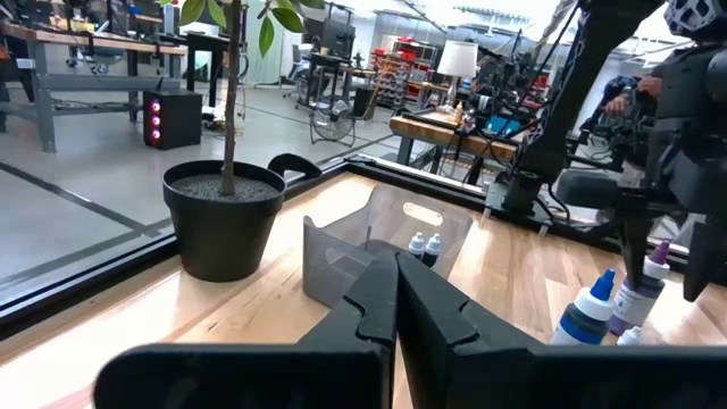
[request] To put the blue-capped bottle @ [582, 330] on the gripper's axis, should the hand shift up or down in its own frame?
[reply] Down.
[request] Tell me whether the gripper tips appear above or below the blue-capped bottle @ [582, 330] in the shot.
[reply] Above.
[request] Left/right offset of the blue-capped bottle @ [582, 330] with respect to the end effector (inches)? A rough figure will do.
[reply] Right by 7 inches.
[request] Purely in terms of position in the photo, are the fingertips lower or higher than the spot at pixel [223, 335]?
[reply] Higher.
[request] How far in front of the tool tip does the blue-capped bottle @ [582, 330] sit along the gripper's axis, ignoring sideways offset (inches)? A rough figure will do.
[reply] 6 inches.
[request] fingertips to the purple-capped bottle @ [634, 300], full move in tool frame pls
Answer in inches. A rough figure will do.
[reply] Right by 11 inches, down by 7 inches, forward by 10 inches.
